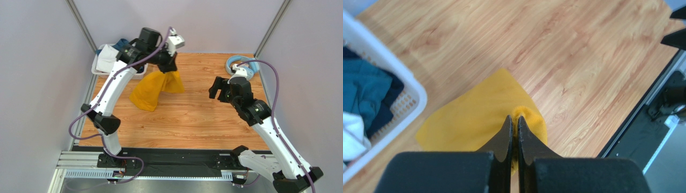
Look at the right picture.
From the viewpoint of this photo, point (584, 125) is 0.509 m away.
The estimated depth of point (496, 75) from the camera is 0.466 m.
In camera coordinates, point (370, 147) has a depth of 0.362 m.
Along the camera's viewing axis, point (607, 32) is 0.550 m out.
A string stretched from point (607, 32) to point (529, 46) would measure 0.264 m.
